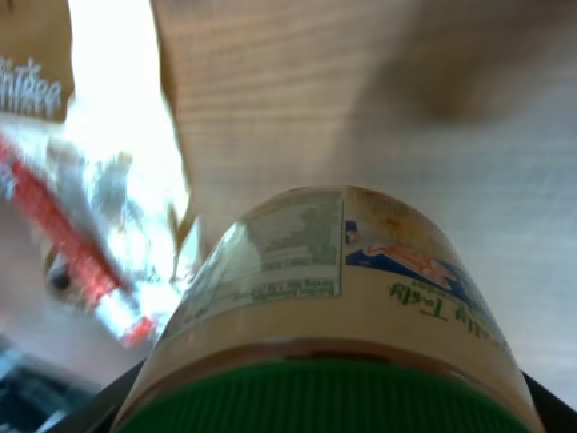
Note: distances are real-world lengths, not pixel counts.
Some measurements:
- distance between the spot at pixel <509, 160> and the spot at pixel <500, 76>: 3 centimetres
- the spot at pixel <543, 173> ↔ the spot at pixel <228, 351> distance: 12 centimetres
- the spot at pixel <509, 160> depth: 13 centimetres
